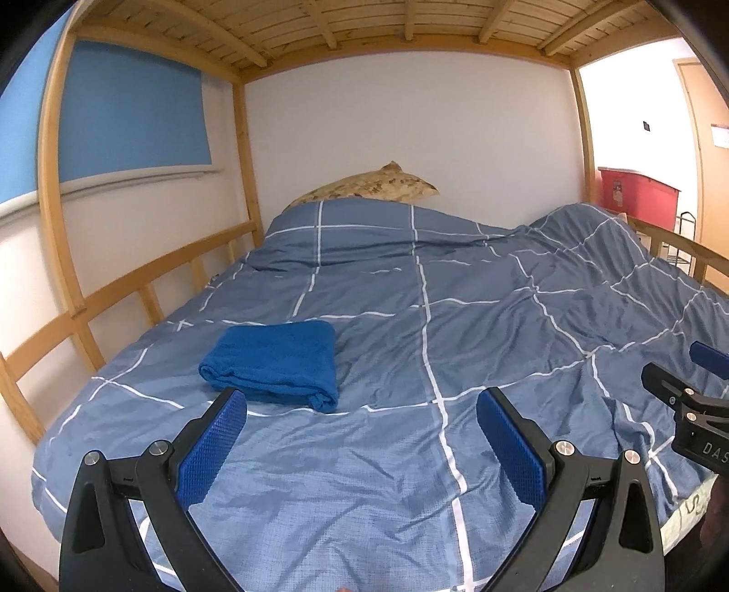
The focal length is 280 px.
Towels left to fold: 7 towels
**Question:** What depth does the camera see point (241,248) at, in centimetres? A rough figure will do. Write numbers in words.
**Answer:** One hundred twenty-seven centimetres

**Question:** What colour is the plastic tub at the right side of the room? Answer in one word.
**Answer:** Red

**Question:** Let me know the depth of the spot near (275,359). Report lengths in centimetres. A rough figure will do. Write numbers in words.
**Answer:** Forty-three centimetres

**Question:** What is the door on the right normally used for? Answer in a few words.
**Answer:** Entering or leaving a room

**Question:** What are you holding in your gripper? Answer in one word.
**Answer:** Nothing

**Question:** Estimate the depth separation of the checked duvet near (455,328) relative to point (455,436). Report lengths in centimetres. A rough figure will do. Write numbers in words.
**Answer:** Twenty-four centimetres

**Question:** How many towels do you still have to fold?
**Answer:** I still have 7 towels to fold.

